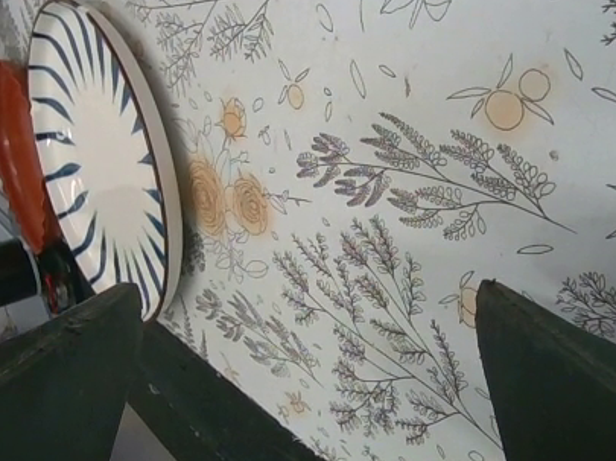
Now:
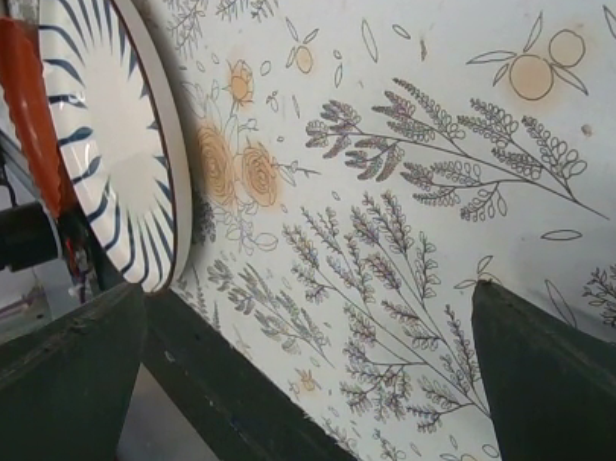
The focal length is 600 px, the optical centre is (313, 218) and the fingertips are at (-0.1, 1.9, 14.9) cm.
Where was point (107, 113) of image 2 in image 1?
[96, 148]
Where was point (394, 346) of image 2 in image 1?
[383, 362]
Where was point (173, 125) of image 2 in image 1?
[165, 159]
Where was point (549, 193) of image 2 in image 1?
[523, 212]
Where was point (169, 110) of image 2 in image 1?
[162, 144]
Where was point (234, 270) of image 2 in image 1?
[224, 297]
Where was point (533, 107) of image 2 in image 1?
[506, 136]
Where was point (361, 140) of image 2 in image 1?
[350, 169]
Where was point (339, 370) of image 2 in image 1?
[329, 390]
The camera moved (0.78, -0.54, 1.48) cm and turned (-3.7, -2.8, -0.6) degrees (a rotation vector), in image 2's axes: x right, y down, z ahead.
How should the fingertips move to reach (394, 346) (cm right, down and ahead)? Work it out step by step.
Same point in image 1: (383, 362)
Lens distortion: small
With the camera's turn undone = (383, 362) rotated by (3.7, 2.8, 0.6) degrees = (410, 323)
Disparity in y = 323 − 346 = -23 px
Pixels from centre = 323 − 218 = 105 px
Depth = (focal length × move down − pixels from centre × move ahead) ÷ disparity = (600 × (-0.54) − 105 × 1.48) ÷ (-23) = (-324 − 155.4) ÷ (-23) = -479.4 ÷ (-23) = 20.8 cm
Right of the camera = (x − centre x) × depth ÷ focal length = (394 − 313) × 20.8 ÷ 600 = 2.8 cm
Down from the camera = (y − centre y) × depth ÷ focal length = (346 − 218) × 20.8 ÷ 600 = 4.4 cm
Offset = (right, down, depth) − fingertips = (2.8, 4.4, 20.8) − (-0.1, 1.9, 14.9) = (2.9, 2.5, 5.9) cm
Between the fingers? no
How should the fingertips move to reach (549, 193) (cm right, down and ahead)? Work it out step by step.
Same point in image 1: (523, 212)
Lens distortion: small
With the camera's turn undone = (523, 212) rotated by (3.7, 2.8, 0.6) degrees = (557, 175)
Disparity in y = 175 − 193 = -18 px
Pixels from centre = 175 − 218 = -43 px
Depth = (focal length × move down − pixels from centre × move ahead) ÷ disparity = (600 × (-0.54) − (-43) × 1.48) ÷ (-18) = (-324 − (-63.64)) ÷ (-18) = -260.36 ÷ (-18) = 14.5 cm
Right of the camera = (x − centre x) × depth ÷ focal length = (549 − 313) × 14.5 ÷ 600 = 5.7 cm
Down from the camera = (y − centre y) × depth ÷ focal length = (193 − 218) × 14.5 ÷ 600 = -0.6 cm
Offset = (right, down, depth) − fingertips = (5.7, -0.6, 14.5) − (-0.1, 1.9, 14.9) = (5.8, -2.5, -0.4) cm
Between the fingers? no
